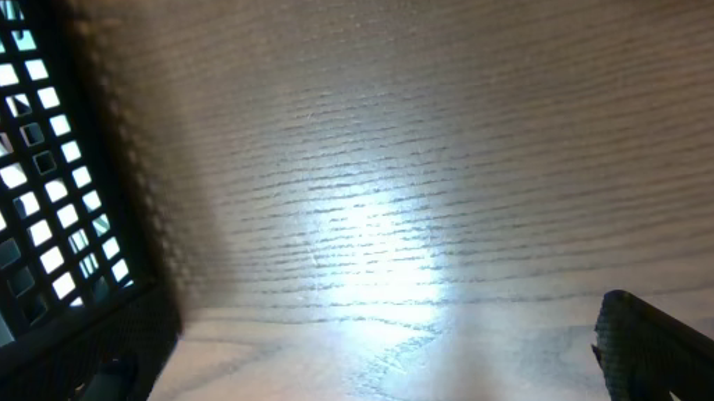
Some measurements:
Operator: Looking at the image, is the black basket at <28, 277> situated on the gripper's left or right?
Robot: left
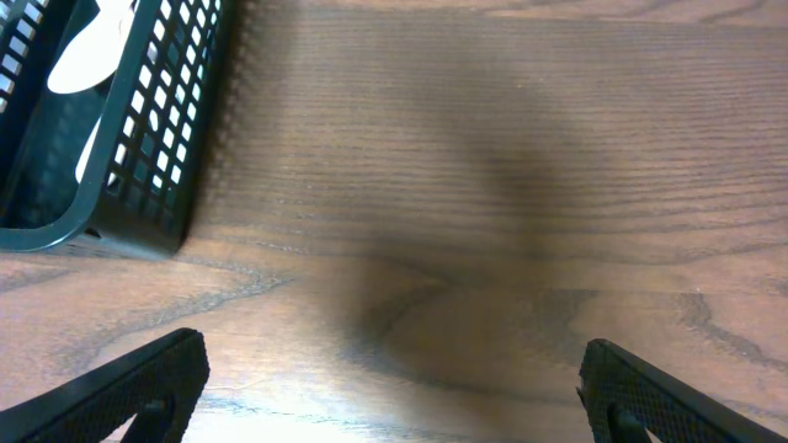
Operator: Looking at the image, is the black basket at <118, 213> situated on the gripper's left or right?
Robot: left
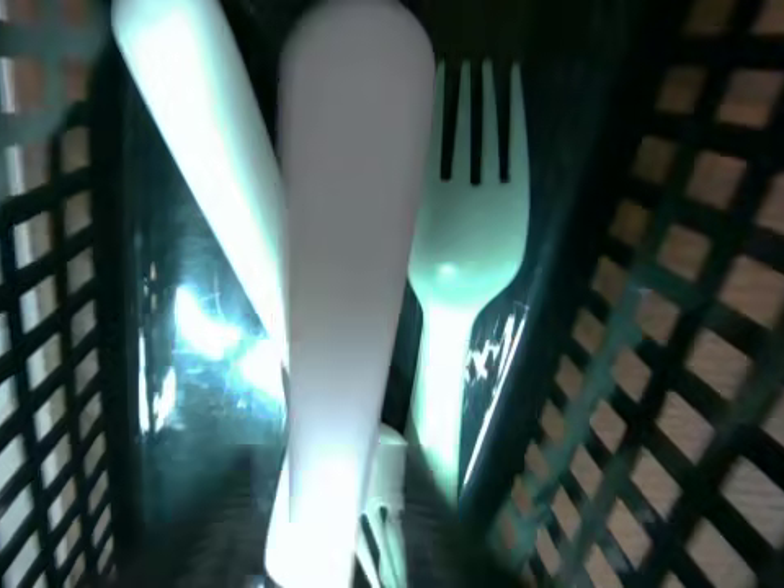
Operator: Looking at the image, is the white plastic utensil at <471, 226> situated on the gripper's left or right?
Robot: right
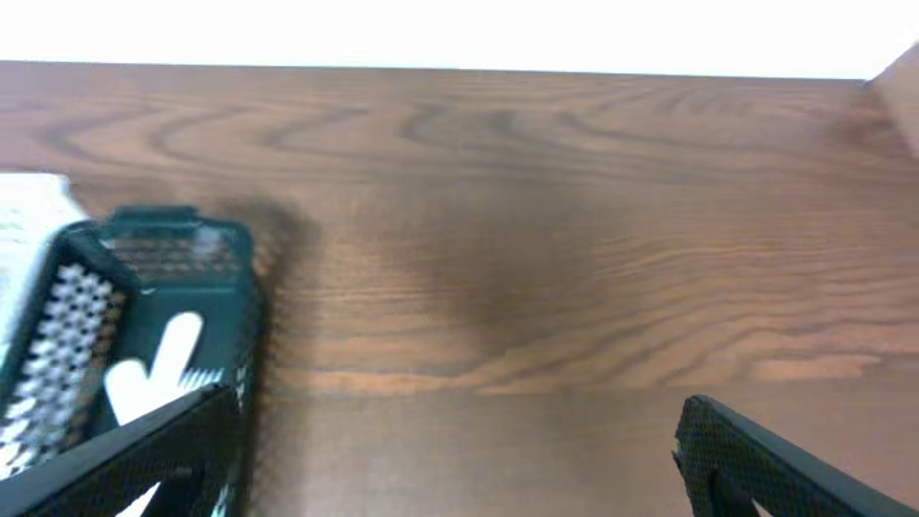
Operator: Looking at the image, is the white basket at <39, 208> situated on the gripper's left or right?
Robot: left
